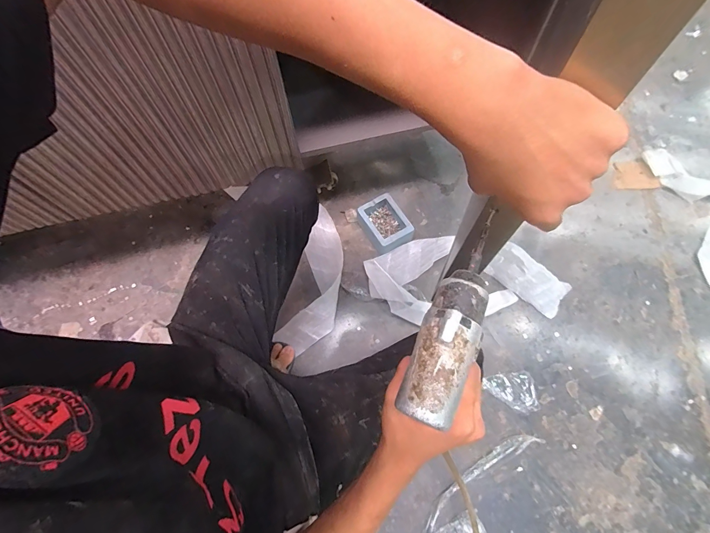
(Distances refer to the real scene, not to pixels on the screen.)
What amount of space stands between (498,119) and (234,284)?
434 millimetres

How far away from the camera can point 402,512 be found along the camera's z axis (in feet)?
2.218

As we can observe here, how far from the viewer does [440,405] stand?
245mm

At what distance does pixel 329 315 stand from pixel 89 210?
1.744 feet

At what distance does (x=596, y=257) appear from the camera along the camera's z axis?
0.876 metres

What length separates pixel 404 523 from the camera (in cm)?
66.9

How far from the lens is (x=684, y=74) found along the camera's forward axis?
1.129m

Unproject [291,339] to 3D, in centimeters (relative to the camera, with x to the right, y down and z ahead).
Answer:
(-15.1, 17.5, 79.8)

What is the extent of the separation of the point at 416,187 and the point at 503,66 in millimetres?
833

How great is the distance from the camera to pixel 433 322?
27.1cm

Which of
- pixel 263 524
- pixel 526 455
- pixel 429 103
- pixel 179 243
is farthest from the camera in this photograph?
pixel 179 243

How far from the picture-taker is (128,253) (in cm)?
94.4

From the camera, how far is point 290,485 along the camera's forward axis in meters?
0.386

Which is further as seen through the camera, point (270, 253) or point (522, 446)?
point (522, 446)

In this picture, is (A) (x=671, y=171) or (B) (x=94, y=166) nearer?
(B) (x=94, y=166)

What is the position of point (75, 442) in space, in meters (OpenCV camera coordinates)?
(-0.147, 0.093, 0.176)

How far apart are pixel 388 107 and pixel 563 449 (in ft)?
2.722

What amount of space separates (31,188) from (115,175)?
132 mm

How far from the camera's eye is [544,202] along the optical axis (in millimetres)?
221

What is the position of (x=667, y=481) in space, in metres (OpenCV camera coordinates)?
(0.641, 0.440, 0.686)

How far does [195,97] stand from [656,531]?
45.66 inches

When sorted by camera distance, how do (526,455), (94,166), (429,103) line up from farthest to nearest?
(526,455) > (94,166) > (429,103)

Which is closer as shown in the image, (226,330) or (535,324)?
(226,330)
